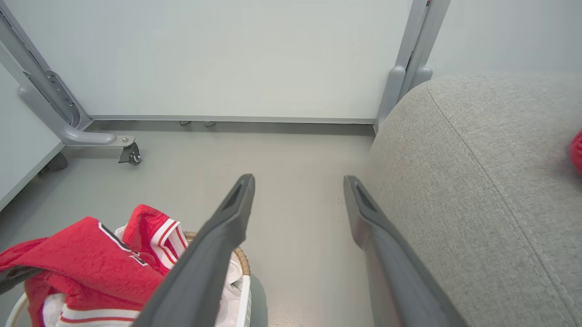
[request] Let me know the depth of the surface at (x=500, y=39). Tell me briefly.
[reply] About 490 millimetres.
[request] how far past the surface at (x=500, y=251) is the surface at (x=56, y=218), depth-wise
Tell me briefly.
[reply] Estimated 393 millimetres.
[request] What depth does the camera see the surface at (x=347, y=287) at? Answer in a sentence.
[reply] It's about 428 millimetres away.
